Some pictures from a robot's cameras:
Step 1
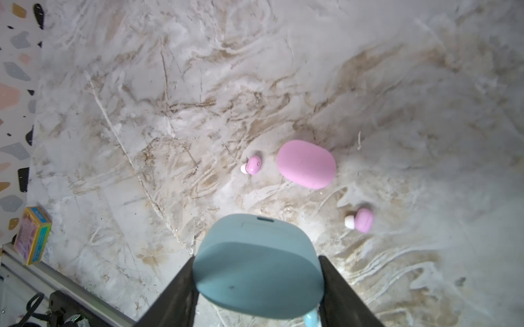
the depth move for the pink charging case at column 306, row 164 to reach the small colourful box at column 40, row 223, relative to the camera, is farther
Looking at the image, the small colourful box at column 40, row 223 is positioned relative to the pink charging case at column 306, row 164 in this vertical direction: down.
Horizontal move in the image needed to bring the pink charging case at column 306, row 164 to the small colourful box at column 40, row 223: left.
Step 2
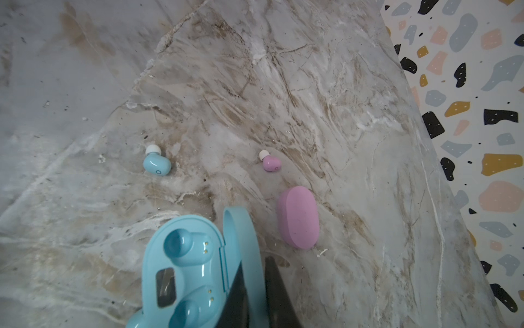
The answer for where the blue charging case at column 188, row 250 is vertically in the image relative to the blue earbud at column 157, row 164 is down.
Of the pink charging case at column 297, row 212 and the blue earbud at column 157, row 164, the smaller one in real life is the blue earbud.
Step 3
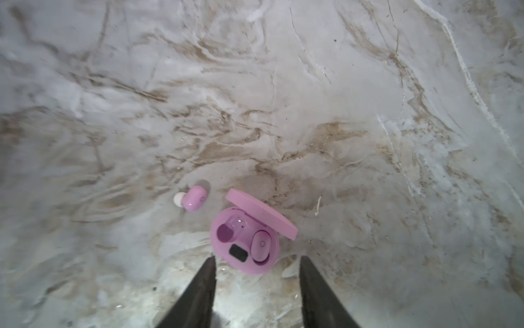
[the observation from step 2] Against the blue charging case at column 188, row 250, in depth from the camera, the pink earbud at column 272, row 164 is farther.
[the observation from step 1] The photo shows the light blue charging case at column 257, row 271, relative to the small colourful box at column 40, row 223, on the right.
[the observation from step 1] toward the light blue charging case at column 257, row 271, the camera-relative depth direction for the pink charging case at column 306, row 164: closer
